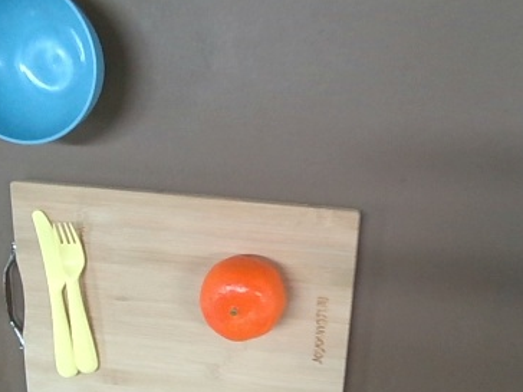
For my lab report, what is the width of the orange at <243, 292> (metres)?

0.074 metres

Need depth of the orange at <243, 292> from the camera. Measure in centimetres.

47.5 centimetres

